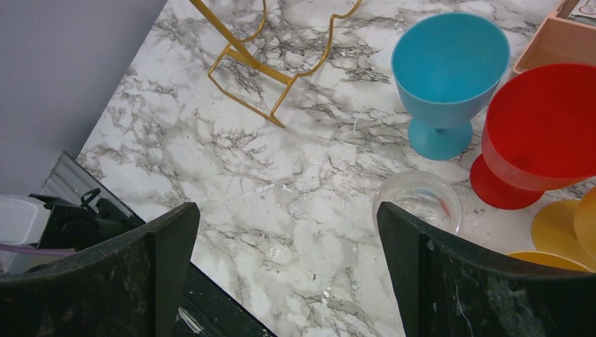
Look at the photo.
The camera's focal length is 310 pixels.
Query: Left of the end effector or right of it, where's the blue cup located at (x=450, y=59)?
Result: With the gripper as reference, the blue cup located at (x=450, y=59) sits to the right.
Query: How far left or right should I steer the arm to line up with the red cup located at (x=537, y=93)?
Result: The arm's lateral step to align the jaws with the red cup located at (x=537, y=93) is 184 millimeters to the right.
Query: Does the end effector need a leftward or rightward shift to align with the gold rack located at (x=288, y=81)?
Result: Aligning the TCP with the gold rack requires a shift to the left.
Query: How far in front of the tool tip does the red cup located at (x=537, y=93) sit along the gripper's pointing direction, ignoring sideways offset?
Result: Only counting the approach direction, the red cup located at (x=537, y=93) is forward of the fingertip plane by 108 millimeters.
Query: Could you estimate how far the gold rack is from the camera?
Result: From the viewpoint of this photo, the gold rack is 436 millimeters away.
